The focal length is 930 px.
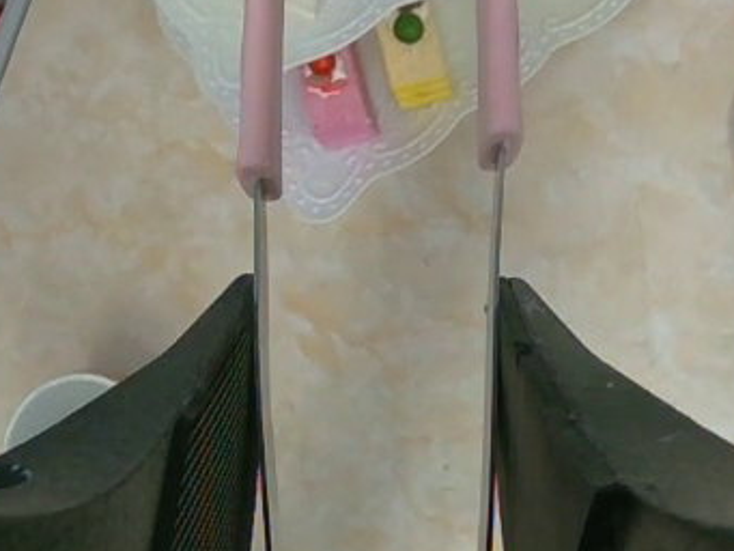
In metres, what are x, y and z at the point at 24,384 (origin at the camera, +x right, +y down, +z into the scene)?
(-0.176, 0.055, 0.488)

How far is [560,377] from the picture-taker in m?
0.104

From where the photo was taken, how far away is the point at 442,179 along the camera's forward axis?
465 mm

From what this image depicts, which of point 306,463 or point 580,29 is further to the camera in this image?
point 306,463

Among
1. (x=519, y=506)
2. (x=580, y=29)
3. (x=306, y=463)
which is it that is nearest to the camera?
(x=519, y=506)

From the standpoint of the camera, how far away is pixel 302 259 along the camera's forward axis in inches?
18.61

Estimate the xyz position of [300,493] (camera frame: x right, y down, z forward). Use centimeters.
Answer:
(-3.3, 10.6, 46.9)

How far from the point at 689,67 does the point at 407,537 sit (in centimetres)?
26.8

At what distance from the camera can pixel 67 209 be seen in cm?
48.9

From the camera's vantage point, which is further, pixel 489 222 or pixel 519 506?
pixel 489 222

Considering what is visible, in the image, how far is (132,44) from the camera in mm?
488

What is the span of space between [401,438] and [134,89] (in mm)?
227

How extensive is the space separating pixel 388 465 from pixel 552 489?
0.378m

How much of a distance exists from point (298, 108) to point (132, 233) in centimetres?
11.1

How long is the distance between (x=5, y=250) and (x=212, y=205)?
0.114m

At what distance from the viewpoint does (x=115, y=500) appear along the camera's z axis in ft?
0.222

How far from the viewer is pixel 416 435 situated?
18.21 inches

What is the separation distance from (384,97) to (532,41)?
78 mm

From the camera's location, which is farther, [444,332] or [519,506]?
[444,332]

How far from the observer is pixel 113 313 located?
484 mm

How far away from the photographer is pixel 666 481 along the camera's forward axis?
74 mm

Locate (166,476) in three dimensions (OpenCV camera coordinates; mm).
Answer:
(-17, 17, 80)

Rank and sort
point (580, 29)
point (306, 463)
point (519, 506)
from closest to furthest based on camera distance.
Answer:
point (519, 506)
point (580, 29)
point (306, 463)
